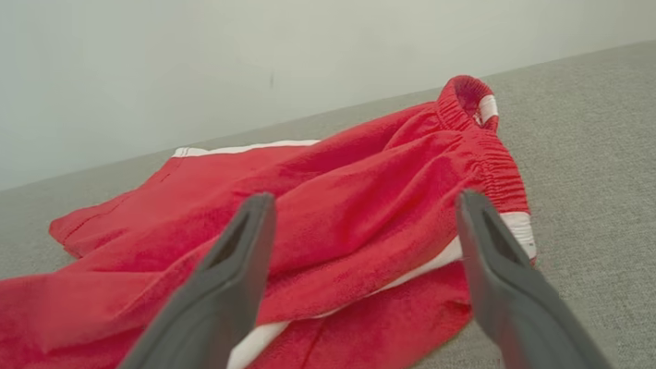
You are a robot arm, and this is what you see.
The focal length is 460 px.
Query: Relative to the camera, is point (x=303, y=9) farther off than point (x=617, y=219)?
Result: yep
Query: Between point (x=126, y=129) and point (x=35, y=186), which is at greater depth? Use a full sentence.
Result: Of the two, point (x=126, y=129) and point (x=35, y=186), the farther is point (x=126, y=129).
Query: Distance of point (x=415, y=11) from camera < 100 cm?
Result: yep
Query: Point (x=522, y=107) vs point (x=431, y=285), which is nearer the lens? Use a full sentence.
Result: Measured from the camera, the closer of point (x=522, y=107) and point (x=431, y=285) is point (x=431, y=285).
